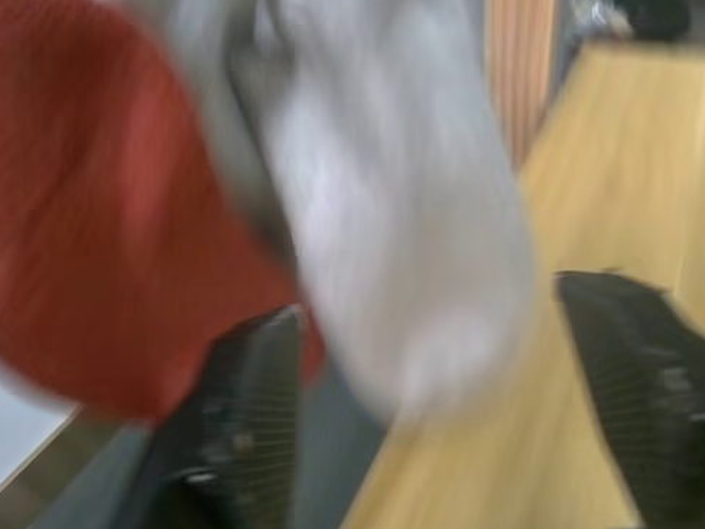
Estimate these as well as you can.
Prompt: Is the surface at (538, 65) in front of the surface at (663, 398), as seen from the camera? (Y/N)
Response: N.

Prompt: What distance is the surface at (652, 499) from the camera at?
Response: In camera coordinates, the surface at (652, 499) has a depth of 73 millimetres.

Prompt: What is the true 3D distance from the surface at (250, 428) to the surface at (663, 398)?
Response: The segment joining the surface at (250, 428) and the surface at (663, 398) has a length of 53 millimetres.

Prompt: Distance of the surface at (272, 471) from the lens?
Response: The surface at (272, 471) lies at roughly 80 millimetres from the camera.

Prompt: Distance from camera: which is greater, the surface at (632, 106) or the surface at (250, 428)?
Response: Out of the surface at (632, 106) and the surface at (250, 428), the one further from the camera is the surface at (632, 106).

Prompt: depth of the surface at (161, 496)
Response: The z-distance from the camera to the surface at (161, 496) is 68 millimetres.

